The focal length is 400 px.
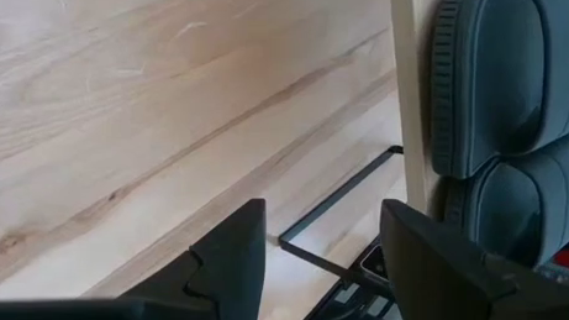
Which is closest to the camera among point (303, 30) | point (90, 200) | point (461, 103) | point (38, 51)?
point (461, 103)

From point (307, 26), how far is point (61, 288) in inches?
10.12

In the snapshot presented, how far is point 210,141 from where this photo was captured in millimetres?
285

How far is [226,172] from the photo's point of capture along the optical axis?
300 mm

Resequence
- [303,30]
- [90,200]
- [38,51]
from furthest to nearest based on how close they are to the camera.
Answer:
[303,30] → [90,200] → [38,51]

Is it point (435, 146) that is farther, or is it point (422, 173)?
point (422, 173)

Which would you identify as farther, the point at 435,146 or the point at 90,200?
the point at 90,200

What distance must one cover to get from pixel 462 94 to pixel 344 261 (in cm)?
29.6

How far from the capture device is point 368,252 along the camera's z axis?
46.3cm

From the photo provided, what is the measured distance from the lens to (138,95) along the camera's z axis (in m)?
0.242

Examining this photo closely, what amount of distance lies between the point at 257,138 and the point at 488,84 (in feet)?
0.586

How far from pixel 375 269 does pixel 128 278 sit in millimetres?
278

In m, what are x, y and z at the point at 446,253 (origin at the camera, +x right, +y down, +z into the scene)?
(0.030, 0.017, 0.073)

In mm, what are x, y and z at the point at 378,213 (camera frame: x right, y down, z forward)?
(109, 61, 464)

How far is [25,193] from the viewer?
21.0cm

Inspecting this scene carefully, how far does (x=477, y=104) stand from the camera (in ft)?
0.562

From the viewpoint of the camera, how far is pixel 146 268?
0.267 m

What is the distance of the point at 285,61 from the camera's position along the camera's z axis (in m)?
0.322

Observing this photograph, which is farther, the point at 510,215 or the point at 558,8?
the point at 510,215

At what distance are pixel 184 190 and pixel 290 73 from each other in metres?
0.129

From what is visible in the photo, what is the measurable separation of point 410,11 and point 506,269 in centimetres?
14.4

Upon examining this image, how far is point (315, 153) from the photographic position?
0.368 metres

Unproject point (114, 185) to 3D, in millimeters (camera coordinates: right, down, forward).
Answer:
(-102, 15, 242)
